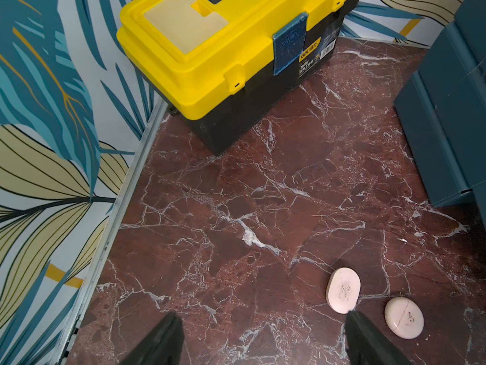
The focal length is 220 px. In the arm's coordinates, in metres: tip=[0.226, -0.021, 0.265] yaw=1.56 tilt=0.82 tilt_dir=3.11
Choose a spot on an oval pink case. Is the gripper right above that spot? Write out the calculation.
Oval pink case: pixel (343, 290)
Spot straight below the gripper: (259, 293)
Gap right in the image ≈ 0.117 m
Gap up in the image ≈ 0.003 m
Image right, in the arm's axes = (cos(yaw), sin(yaw)) = (cos(1.56), sin(1.56)) = (0.011, 1.000)
Image up, in the arm's axes = (-sin(yaw), cos(yaw)) = (-1.000, 0.011)
Move = gap right × image right + gap up × image up = 0.117 × (0.011, 1.000) + 0.003 × (-1.000, 0.011) = (-0.002, 0.117) m
Goal = tip + move = (0.226, -0.021) + (-0.002, 0.117) = (0.224, 0.096) m
Distance to move = √((-0.002)² + 0.117²) = 0.117 m
Lined up (within 0.02 m)? 0.117 ≥ 0.02, so no
